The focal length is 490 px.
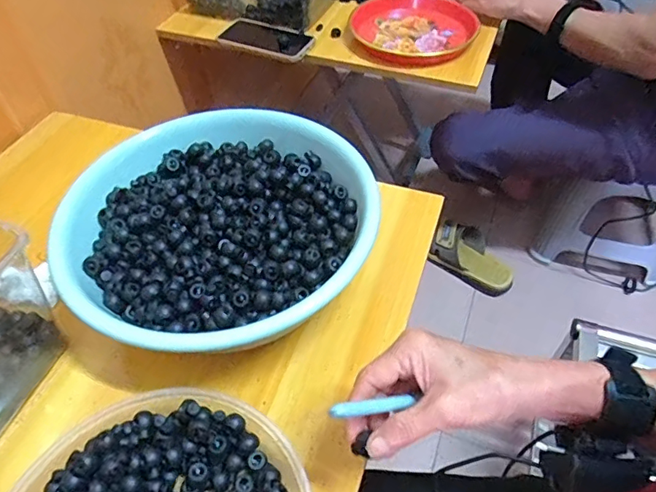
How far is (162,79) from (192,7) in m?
0.15

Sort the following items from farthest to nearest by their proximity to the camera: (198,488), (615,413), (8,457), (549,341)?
(549,341), (8,457), (198,488), (615,413)

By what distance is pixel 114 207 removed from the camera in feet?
1.68

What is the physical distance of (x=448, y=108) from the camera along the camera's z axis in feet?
4.07

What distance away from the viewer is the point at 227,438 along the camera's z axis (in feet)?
1.32

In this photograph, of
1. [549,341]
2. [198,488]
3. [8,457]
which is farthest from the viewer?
[549,341]

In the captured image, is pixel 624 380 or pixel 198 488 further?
pixel 198 488

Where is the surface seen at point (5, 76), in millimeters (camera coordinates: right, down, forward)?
(-442, -232, 680)

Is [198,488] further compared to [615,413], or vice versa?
[198,488]

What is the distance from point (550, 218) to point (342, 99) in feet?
1.71

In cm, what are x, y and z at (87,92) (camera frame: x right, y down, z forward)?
(-39.8, -25.4, 81.6)

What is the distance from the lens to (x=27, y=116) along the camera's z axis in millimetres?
720

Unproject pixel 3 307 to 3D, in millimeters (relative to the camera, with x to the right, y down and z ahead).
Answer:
(-323, 61, 499)

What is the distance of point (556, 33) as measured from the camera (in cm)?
78.6

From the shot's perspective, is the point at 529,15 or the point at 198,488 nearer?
the point at 198,488

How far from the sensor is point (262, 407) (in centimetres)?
44.1

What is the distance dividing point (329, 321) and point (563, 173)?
647mm

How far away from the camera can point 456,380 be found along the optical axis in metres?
0.30

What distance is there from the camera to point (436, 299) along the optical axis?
1.10 metres

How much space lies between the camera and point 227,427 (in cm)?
40.4

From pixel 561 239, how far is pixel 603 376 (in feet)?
2.79

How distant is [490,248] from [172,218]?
83.8 centimetres

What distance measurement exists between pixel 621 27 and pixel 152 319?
0.76 metres
